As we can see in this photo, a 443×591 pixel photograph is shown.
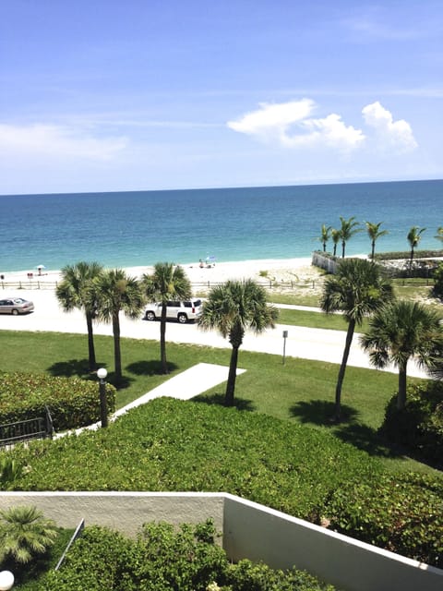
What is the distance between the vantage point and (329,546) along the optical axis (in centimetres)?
900

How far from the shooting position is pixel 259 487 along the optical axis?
10438 mm

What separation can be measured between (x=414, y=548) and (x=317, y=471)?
10.4 ft

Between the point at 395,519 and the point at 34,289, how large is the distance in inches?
1583

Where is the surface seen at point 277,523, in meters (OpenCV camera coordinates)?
(1.16, 4.74, 9.52)

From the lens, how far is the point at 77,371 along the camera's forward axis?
22359mm

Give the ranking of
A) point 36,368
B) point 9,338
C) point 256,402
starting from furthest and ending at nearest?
point 9,338, point 36,368, point 256,402

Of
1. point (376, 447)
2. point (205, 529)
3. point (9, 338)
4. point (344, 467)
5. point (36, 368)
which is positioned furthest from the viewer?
point (9, 338)

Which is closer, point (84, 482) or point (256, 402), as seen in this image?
point (84, 482)

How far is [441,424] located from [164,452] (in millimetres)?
8554

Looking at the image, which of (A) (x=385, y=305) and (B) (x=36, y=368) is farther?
(B) (x=36, y=368)

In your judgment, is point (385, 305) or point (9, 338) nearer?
point (385, 305)

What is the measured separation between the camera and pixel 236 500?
9945 mm

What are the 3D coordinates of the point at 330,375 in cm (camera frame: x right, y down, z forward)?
(531, 388, 2220)

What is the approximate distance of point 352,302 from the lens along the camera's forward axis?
17062mm

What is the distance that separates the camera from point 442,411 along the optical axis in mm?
14070

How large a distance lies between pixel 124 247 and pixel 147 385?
6175cm

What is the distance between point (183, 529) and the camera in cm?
938

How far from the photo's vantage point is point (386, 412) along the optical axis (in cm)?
1623

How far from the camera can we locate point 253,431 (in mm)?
13945

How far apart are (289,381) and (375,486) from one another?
35.2ft

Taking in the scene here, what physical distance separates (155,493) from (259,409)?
343 inches

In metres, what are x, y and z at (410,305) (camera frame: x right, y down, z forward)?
(6.33, 0.32, 15.32)
